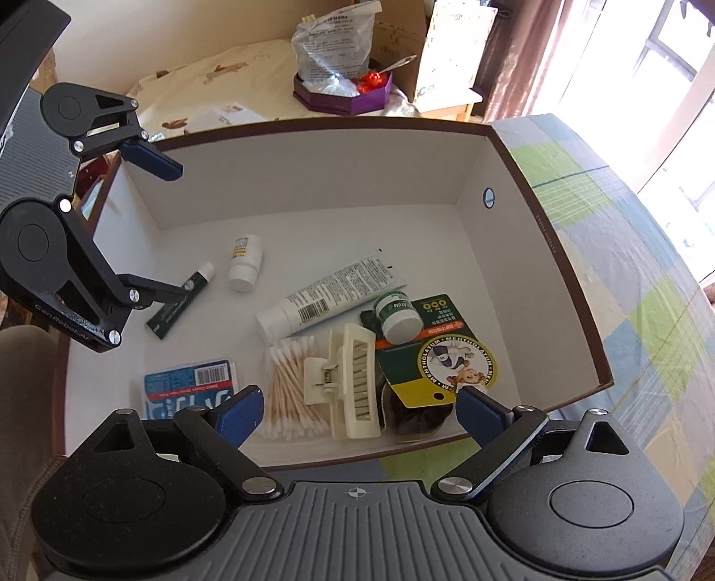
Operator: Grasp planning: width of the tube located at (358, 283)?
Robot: Around 0.033 m
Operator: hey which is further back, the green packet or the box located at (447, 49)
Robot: The box
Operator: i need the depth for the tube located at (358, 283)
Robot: Around 0.294 m
